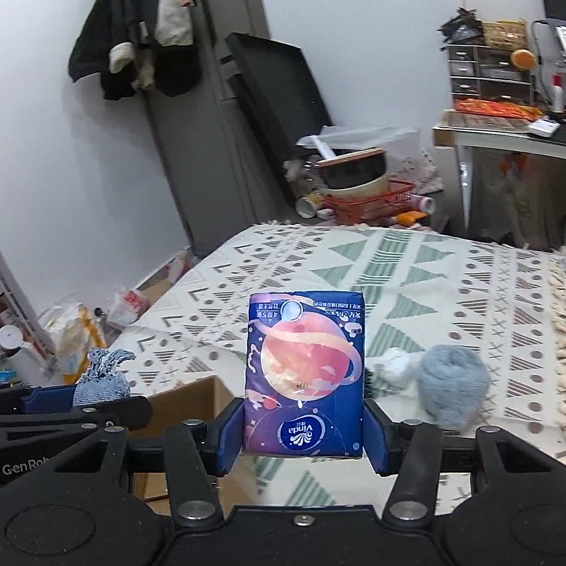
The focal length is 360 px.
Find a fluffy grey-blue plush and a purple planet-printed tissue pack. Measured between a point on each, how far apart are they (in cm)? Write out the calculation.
Fluffy grey-blue plush: pixel (453, 379), depth ≈ 33.1 cm
Purple planet-printed tissue pack: pixel (305, 339), depth ≈ 13.6 cm
Difference across the image ≈ 15.5 cm
Depth difference = 33.1 - 13.6 = 19.5 cm
Total distance = sqrt(difference across the image^2 + depth difference^2) = sqrt(15.5^2 + 19.5^2) = 24.9 cm
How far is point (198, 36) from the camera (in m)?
1.050
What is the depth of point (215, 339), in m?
0.587
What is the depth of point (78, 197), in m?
1.253
